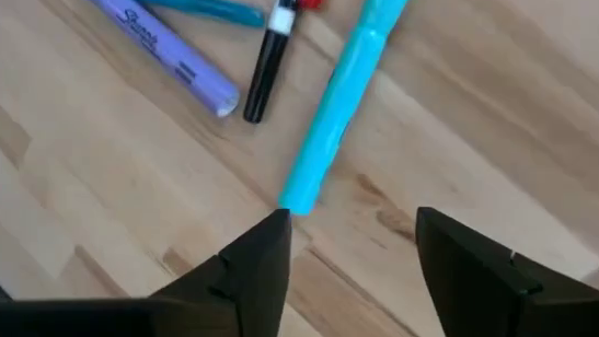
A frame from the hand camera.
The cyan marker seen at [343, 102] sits 0.162 m from the camera.
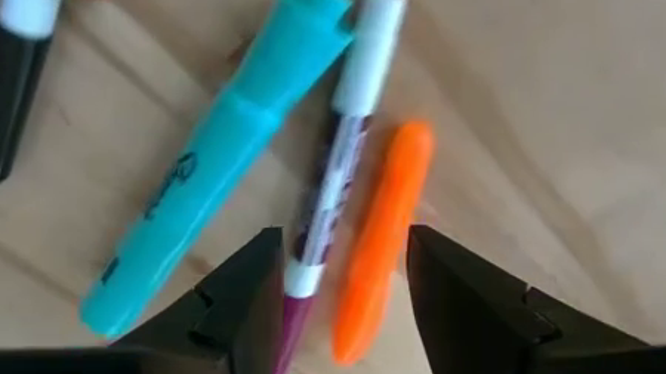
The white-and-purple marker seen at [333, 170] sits 0.130 m from the camera.
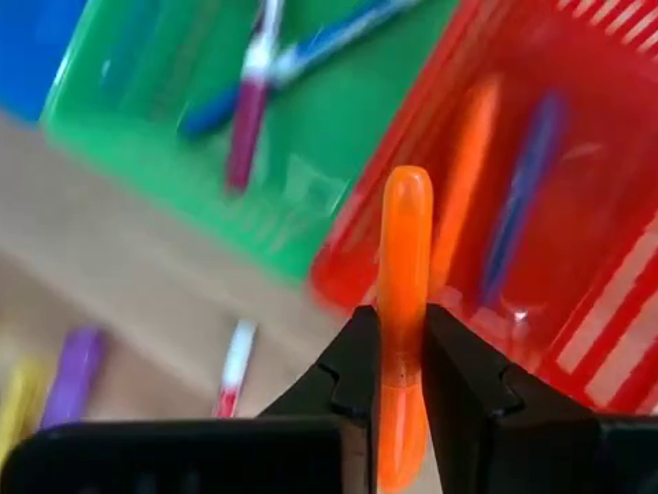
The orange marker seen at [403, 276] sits 0.089 m from the camera.
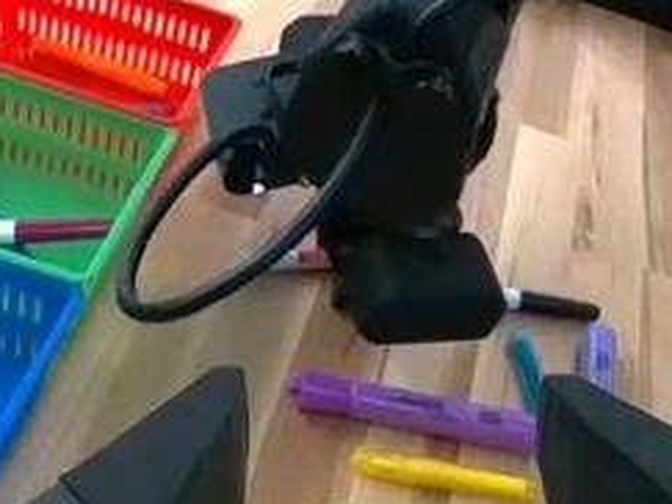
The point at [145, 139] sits 0.446 m from the camera.
